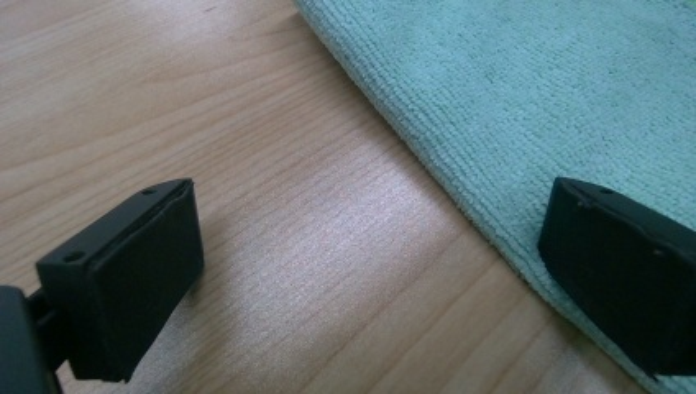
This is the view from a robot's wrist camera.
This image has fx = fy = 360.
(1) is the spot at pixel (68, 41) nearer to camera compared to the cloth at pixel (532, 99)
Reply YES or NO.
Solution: NO
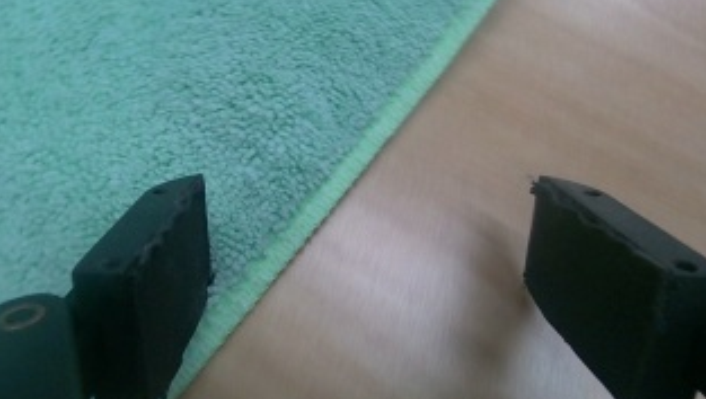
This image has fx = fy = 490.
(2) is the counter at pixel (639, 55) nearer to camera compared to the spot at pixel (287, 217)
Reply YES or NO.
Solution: NO
